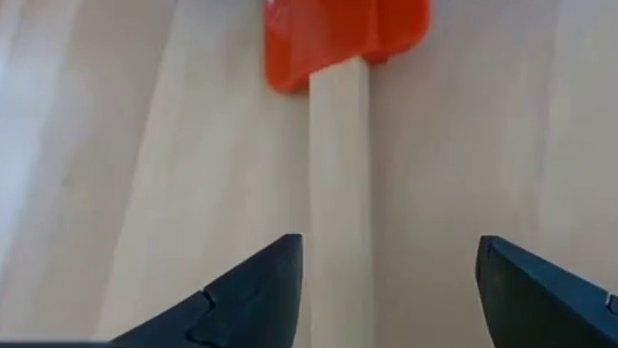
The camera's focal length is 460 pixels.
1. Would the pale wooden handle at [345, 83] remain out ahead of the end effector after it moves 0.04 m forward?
yes
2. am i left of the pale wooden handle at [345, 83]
no
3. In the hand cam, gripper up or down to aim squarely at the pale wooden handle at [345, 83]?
In the picture, up.
